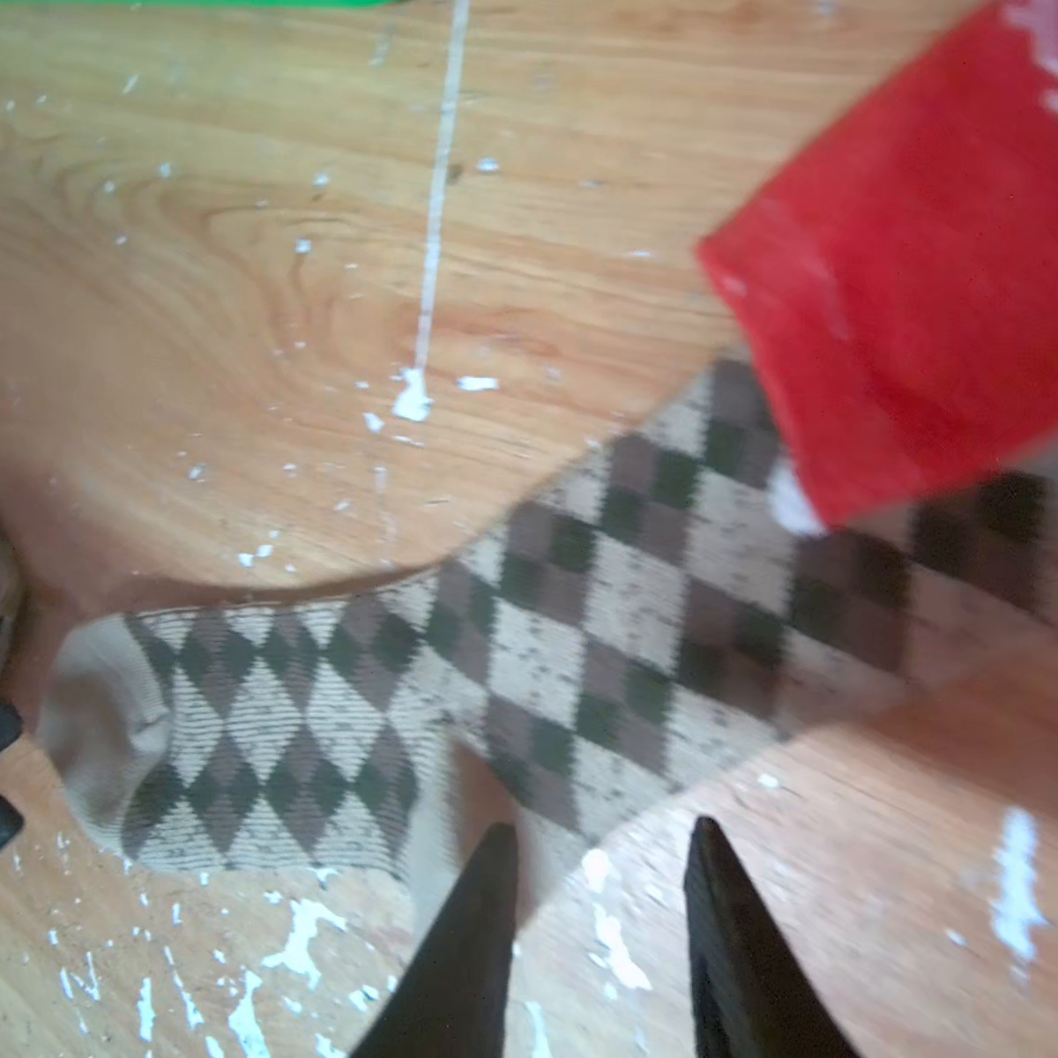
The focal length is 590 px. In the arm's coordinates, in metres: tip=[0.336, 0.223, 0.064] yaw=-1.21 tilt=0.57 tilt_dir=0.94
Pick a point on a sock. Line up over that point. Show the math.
Sock: at (636, 637)
Spot straight below the gripper: (677, 745)
Error right in the picture: about -0.010 m
Error up in the picture: about 0.024 m
Picture right, in the arm's axes = (cos(yaw), sin(yaw)) = (cos(-1.21), sin(-1.21)) = (0.353, -0.936)
Picture up, in the arm's axes = (-sin(yaw), cos(yaw)) = (0.936, 0.353)
Move = error right * picture right + error up * picture up = -0.010 * (0.353, -0.936) + 0.024 * (0.936, 0.353) = (0.019, 0.018) m
New position = tip + move = (0.336, 0.223) + (0.019, 0.018) = (0.355, 0.241) m
Distance to move = sqrt(0.019^2 + 0.018^2) = 0.026 m
Lined up before moving (within 0.02 m)? 0.026 >= 0.02, so no
